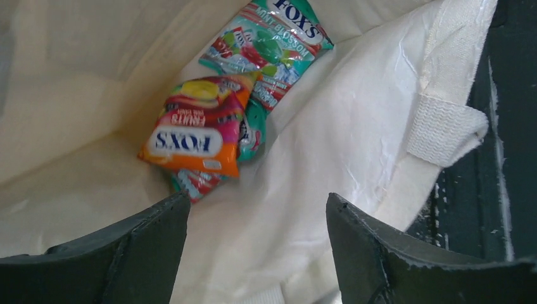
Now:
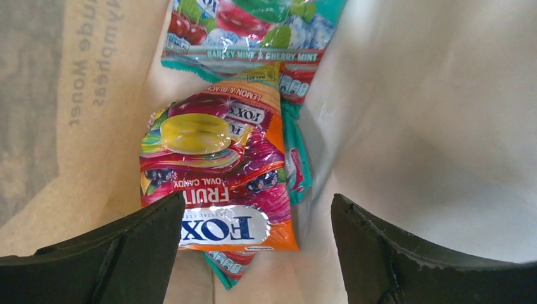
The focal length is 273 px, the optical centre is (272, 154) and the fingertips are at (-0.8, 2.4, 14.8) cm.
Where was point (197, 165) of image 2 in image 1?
[194, 103]
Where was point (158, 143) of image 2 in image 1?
[179, 90]
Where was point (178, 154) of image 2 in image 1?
[186, 96]
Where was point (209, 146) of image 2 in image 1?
[204, 95]
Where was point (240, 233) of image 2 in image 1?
[203, 148]
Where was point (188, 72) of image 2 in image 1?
[212, 71]
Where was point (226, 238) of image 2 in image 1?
[193, 149]
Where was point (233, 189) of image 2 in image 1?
[208, 119]
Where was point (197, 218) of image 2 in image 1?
[182, 133]
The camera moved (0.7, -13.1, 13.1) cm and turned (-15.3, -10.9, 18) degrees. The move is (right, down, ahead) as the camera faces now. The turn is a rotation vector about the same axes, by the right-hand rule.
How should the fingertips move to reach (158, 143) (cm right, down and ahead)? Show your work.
Same point in image 1: (179, 90)
Lens distortion: small
Corrected for the turn = (179, 90) rotated by (15.3, 10.9, -18) degrees = (201, 39)
Parallax in y = 39 - 143 = -104 px
Pixels from centre = 39 - 154 = -115 px
Depth = (focal length × move down - pixels from centre × move ahead) / parallax = (273 × (-13.1) - (-115) × 13.1) / (-104) = (-3576.3 - (-1506.5)) / (-104) = -2069.8 / (-104) = 19.9 cm
Right of the camera = (x - centre x) × depth / focal length = (158 - 272) × 19.9 / 273 = -8.3 cm
Down from the camera = (y - centre y) × depth / focal length = (143 - 154) × 19.9 / 273 = -0.8 cm
Offset = (right, down, depth) - fingertips = (-8.3, -0.8, 19.9) - (-0.8, 2.4, 14.8) = (-7.5, -3.2, 5.1) cm
Between the fingers? no
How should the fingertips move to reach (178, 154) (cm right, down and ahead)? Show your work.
Same point in image 1: (186, 96)
Lens distortion: small
Corrected for the turn = (186, 96) rotated by (15.3, 10.9, -18) degrees = (210, 43)
Parallax in y = 43 - 154 = -111 px
Pixels from centre = 43 - 154 = -111 px
Depth = (focal length × move down - pixels from centre × move ahead) / parallax = (273 × (-13.1) - (-111) × 13.1) / (-111) = (-3576.3 - (-1454.1)) / (-111) = -2122.2 / (-111) = 19.1 cm
Right of the camera = (x - centre x) × depth / focal length = (178 - 272) × 19.1 / 273 = -6.6 cm
Down from the camera = (y - centre y) × depth / focal length = (154 - 154) × 19.1 / 273 = 0.0 cm
Offset = (right, down, depth) - fingertips = (-6.6, 0.0, 19.1) - (-0.8, 2.4, 14.8) = (-5.8, -2.4, 4.3) cm
Between the fingers? no
